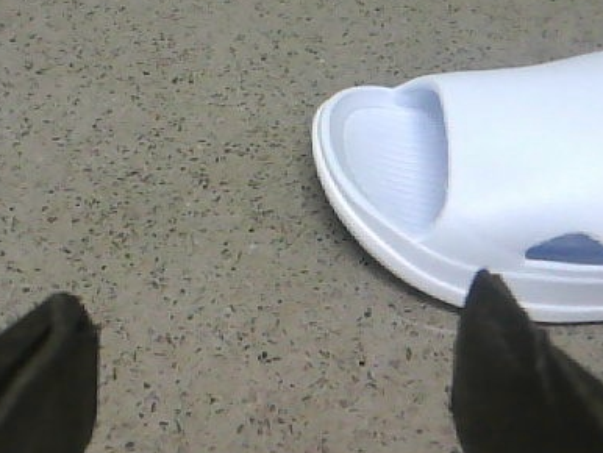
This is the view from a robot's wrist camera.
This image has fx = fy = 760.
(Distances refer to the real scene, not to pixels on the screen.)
Euclidean pixel column 114, row 105–pixel column 57, row 233	7.2 cm.
Euclidean pixel column 202, row 394–pixel column 544, row 321	12.3 cm.
Euclidean pixel column 85, row 428–pixel column 163, row 247	18.0 cm.
pixel column 499, row 57 distance from lens	37.6 cm.
nearest pick (pixel column 114, row 105, pixel column 57, row 233)	Pixel column 57, row 233.
pixel column 163, row 247 camera distance	28.7 cm.
nearest pick (pixel column 85, row 428, pixel column 202, row 394)	Pixel column 85, row 428.
pixel column 544, row 321 z-depth	27.6 cm.
